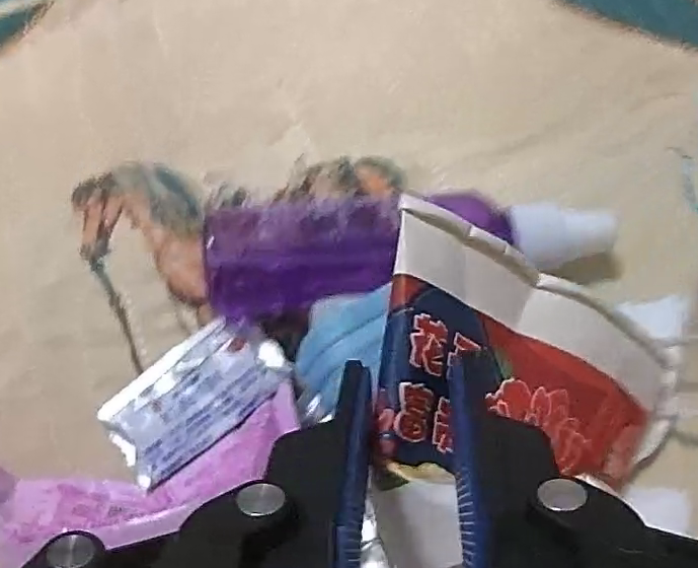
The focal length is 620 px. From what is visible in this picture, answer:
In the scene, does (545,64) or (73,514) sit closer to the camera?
(73,514)

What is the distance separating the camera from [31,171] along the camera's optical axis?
0.208m

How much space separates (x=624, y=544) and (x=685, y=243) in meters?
0.165

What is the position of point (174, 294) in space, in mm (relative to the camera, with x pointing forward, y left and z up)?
(196, 56, -4)

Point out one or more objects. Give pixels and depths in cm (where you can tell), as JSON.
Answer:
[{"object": "patterned cushion", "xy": [364, 62], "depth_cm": 22.5}, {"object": "crushed red-and-blue paper cup", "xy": [494, 366]}, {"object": "foil packet", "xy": [184, 407], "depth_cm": 17.5}]

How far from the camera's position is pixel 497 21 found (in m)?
0.232

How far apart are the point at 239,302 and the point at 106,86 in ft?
0.359

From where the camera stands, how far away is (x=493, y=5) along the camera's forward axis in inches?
9.24

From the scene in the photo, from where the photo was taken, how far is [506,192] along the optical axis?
0.209 metres

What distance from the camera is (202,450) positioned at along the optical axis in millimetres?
169

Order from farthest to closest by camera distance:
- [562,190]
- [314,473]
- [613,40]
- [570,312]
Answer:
1. [613,40]
2. [562,190]
3. [570,312]
4. [314,473]

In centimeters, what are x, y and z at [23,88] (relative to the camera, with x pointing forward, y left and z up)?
(21.7, 13.2, 7.4)

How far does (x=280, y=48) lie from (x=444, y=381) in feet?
0.520

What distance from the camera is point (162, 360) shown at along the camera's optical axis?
18.2 centimetres

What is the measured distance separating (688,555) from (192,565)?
62mm

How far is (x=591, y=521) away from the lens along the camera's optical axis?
7.2cm

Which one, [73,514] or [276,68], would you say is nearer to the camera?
[73,514]

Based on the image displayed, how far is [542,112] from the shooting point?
219 millimetres
